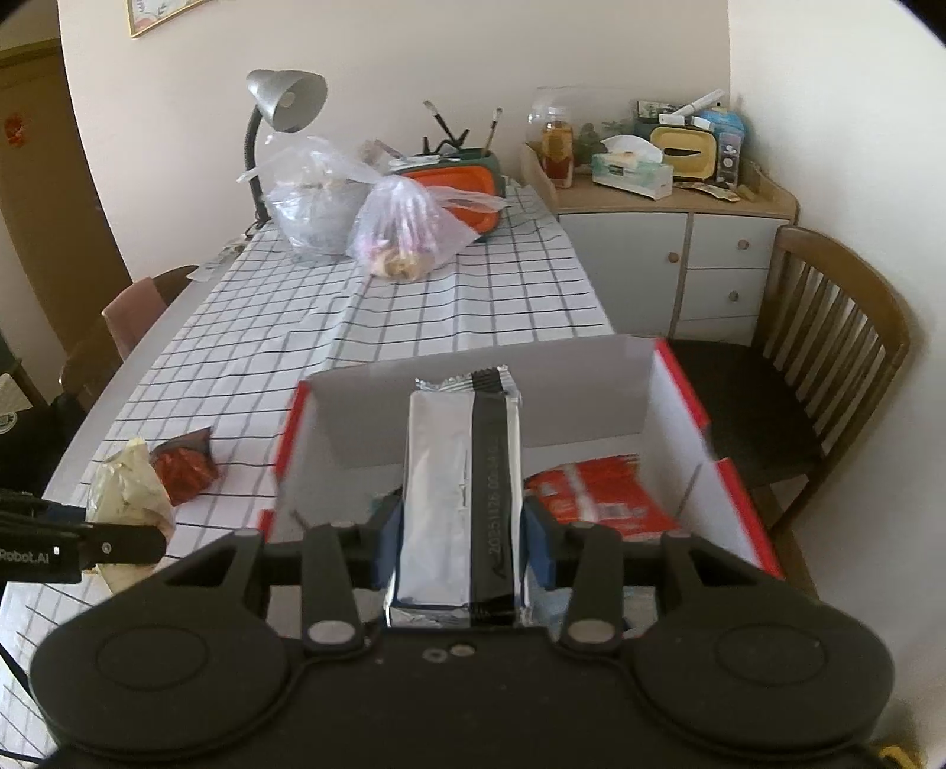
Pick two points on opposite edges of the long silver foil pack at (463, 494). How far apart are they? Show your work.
True size ≈ 3.5 cm
Edge pixels: (405, 490), (521, 499)
Apparent size = √((521 - 405)² + (499 - 490)²) = 116 px
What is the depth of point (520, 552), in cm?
11.6
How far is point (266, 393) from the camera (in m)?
0.487
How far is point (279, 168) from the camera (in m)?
0.692
